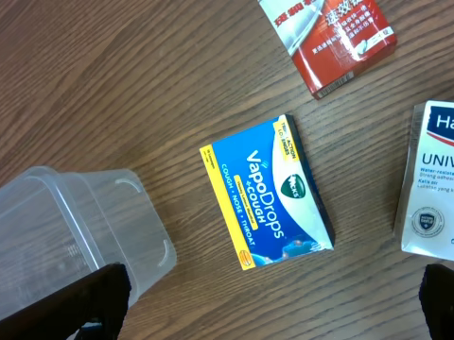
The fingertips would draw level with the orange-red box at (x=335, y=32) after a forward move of 170 millimeters.
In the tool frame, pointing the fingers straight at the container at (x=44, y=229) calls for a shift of 187 millimeters to the left and 79 millimeters down.
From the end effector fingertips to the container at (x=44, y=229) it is 244 millimeters.
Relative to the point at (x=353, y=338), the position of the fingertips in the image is higher.
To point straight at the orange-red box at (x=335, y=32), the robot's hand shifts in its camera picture up.
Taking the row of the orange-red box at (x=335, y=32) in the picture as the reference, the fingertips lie below it.
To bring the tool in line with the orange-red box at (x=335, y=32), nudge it right.
